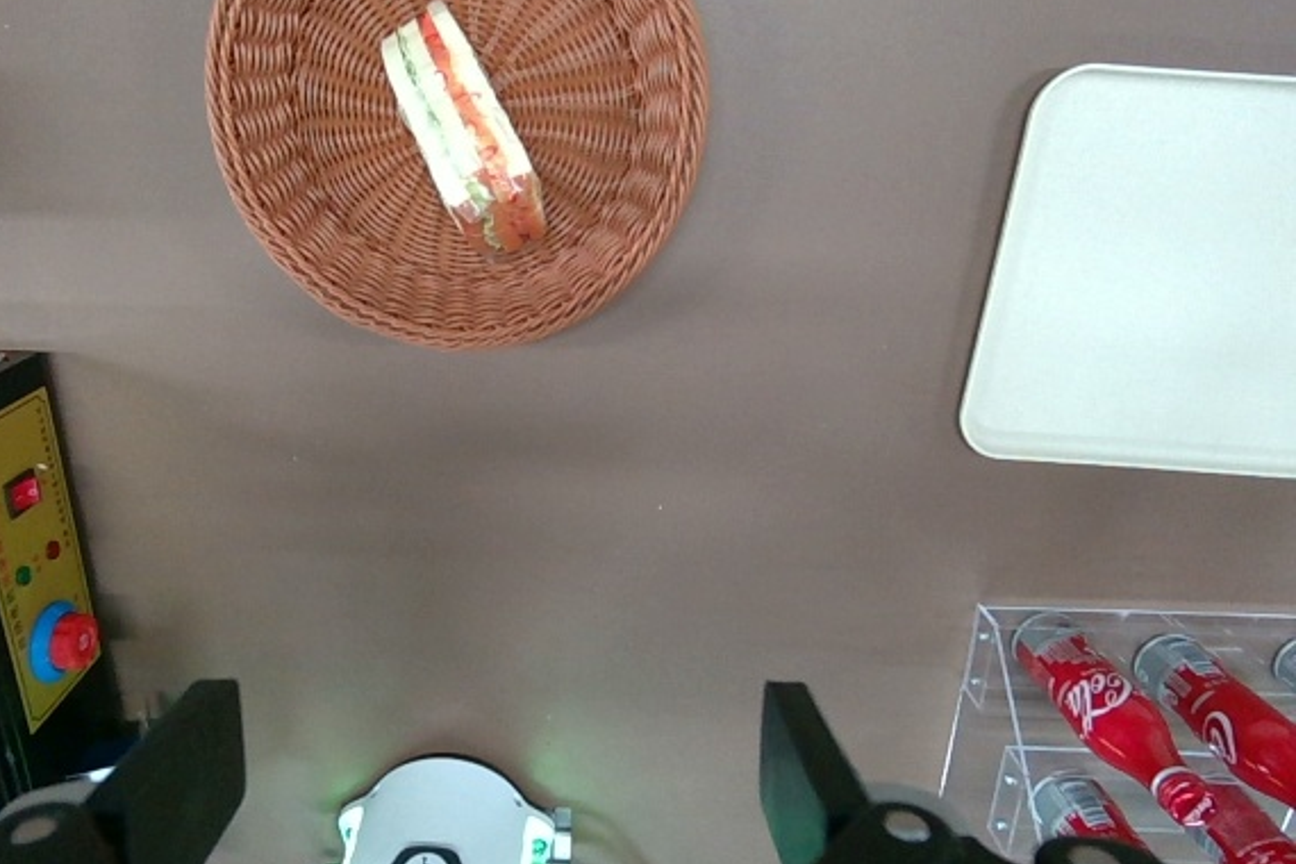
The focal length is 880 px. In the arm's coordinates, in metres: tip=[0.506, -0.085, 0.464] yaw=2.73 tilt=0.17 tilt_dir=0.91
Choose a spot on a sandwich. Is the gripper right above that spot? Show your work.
Sandwich: at (480, 167)
Spot straight below the gripper: (579, 278)
Offset right in the image ≈ -0.049 m
Offset up in the image ≈ 0.075 m
Image right, in the arm's axes = (cos(yaw), sin(yaw)) = (cos(2.73), sin(2.73)) = (-0.916, 0.400)
Image up, in the arm's axes = (-sin(yaw), cos(yaw)) = (-0.400, -0.916)
Move = offset right * image right + offset up * image up = -0.049 * (-0.916, 0.400) + 0.075 * (-0.400, -0.916) = (0.015, -0.088) m
New position = tip + move = (0.506, -0.085) + (0.015, -0.088) = (0.521, -0.173) m
Length of the move = sqrt(0.015^2 + (-0.088)^2) = 0.089 m
Lined up (within 0.02 m)? 0.089 >= 0.02, so no
